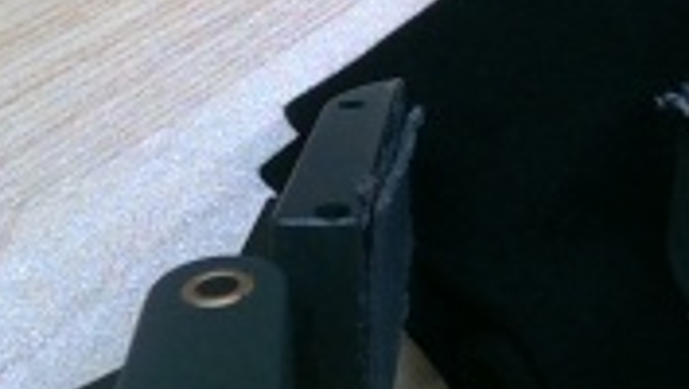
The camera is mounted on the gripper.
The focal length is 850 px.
Need the closer of pixel (383, 103) and pixel (243, 359) to the camera.
A) pixel (243, 359)
B) pixel (383, 103)
=> A
Need the closer of pixel (523, 320) and pixel (153, 118) to the camera.
A) pixel (523, 320)
B) pixel (153, 118)
=> A
Distance of pixel (290, 106) from the lens?
A) 270 millimetres
B) 73 millimetres
C) 140 millimetres
D) 38 millimetres
=> C
How far back from the lens is pixel (219, 71)?
A) 287 millimetres
B) 145 millimetres
C) 74 millimetres
=> B
